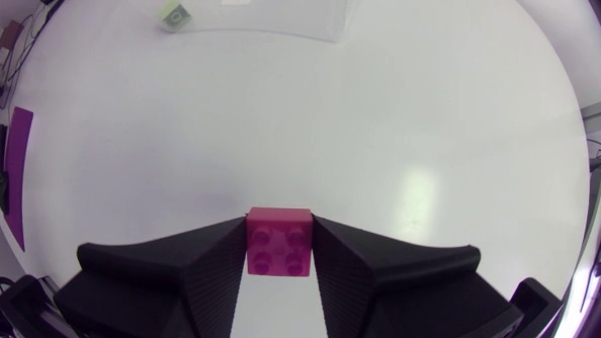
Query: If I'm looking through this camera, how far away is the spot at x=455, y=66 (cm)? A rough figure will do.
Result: 22 centimetres
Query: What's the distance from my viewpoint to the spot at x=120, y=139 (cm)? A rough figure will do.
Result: 22 centimetres
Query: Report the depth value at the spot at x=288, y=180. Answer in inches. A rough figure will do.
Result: 8 inches
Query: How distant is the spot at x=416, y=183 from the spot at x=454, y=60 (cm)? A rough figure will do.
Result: 17 centimetres
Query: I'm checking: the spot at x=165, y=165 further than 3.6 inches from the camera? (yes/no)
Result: yes
